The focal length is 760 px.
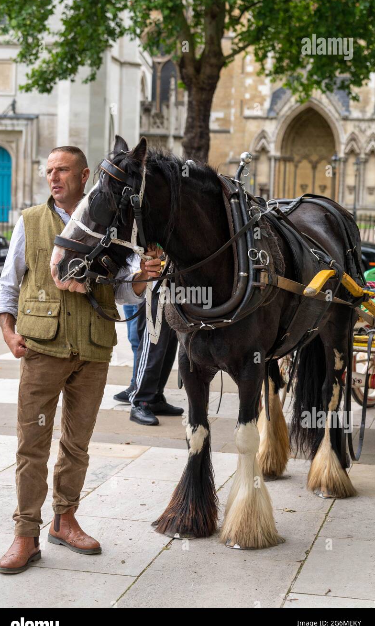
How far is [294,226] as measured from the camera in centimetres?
506

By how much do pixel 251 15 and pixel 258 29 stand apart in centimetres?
74

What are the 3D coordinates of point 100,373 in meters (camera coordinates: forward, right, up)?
(4.09, -0.47, -0.33)

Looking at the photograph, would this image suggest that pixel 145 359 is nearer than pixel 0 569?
No

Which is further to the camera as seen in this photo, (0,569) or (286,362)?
(286,362)

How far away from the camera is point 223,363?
429cm

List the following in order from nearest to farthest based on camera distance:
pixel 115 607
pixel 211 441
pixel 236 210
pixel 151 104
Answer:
pixel 115 607 → pixel 236 210 → pixel 211 441 → pixel 151 104

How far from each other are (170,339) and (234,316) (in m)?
3.59

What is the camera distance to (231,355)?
168 inches

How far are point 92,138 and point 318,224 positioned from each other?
18.6m

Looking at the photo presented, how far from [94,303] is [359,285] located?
2.79 m

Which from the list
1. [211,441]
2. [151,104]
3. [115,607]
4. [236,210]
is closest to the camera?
[115,607]

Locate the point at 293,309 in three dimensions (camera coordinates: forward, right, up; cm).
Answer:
(476, 67, 2)

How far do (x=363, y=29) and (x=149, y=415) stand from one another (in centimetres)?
1480

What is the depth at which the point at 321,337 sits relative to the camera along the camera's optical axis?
5712mm

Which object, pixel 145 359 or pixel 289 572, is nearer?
pixel 289 572

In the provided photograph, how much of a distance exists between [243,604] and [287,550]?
2.62ft

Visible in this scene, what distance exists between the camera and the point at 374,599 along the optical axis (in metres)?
3.68

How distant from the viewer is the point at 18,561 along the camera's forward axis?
12.6ft

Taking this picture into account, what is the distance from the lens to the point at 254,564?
409cm

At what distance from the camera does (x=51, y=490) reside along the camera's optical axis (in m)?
5.10

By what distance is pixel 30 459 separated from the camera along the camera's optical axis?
3.90 metres

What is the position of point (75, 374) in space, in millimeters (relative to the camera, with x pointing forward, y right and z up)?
(4051, -595, -325)
